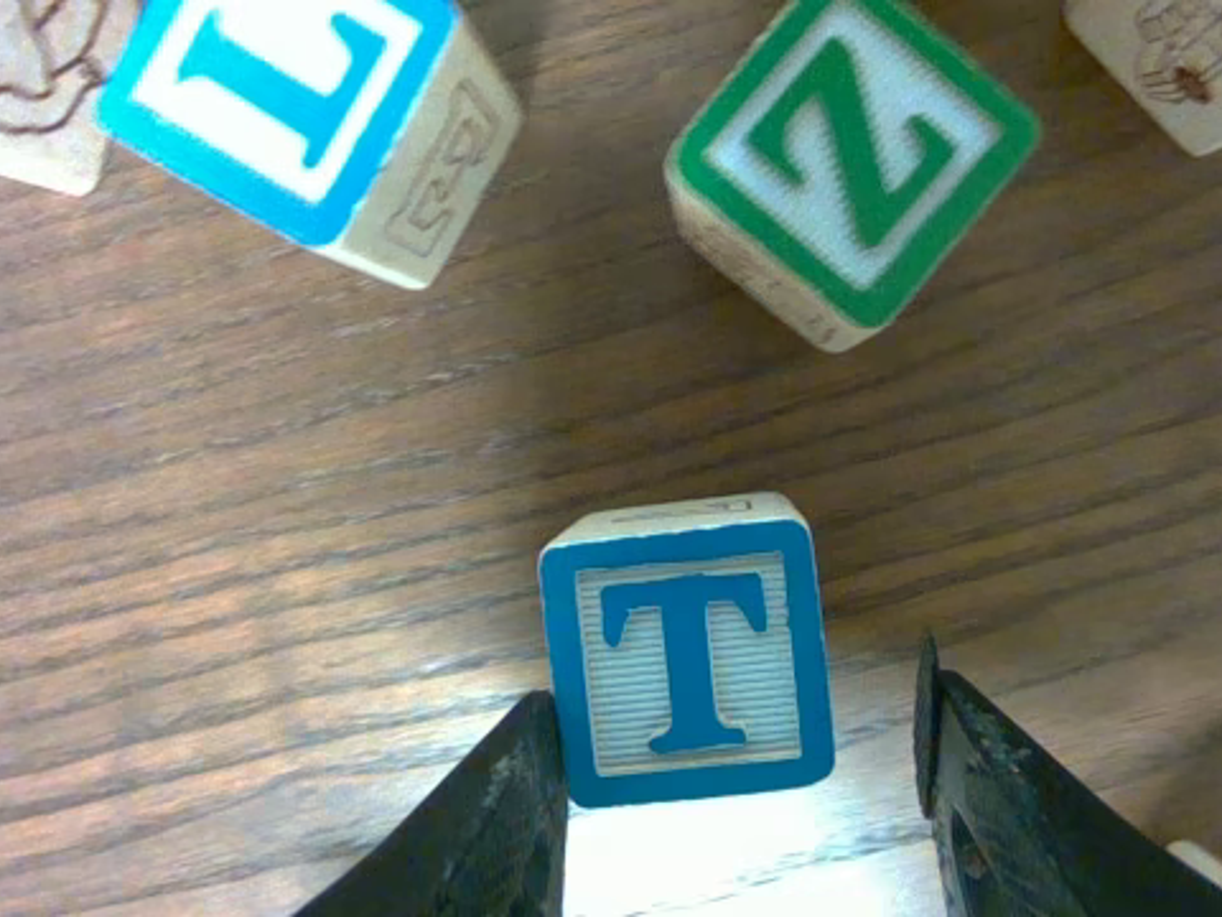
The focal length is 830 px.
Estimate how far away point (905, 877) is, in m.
0.122
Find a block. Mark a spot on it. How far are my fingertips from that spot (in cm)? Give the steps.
Where the fingertips would meet: at (723, 758), depth ≈ 9.5 cm
Block: at (854, 143), depth ≈ 8.8 cm
Ahead = object depth - fingertip depth = 8.8 - 9.5 = -0.7 cm
Right of the fingertips ≈ 1.4 cm
Down from the fingertips ≈ -6.8 cm
Distance = √(ahead² + right² + down²) = √((-0.7)² + 1.4² + (-6.8)²) = 7.0 cm
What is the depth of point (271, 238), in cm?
11.8
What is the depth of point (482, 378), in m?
0.119
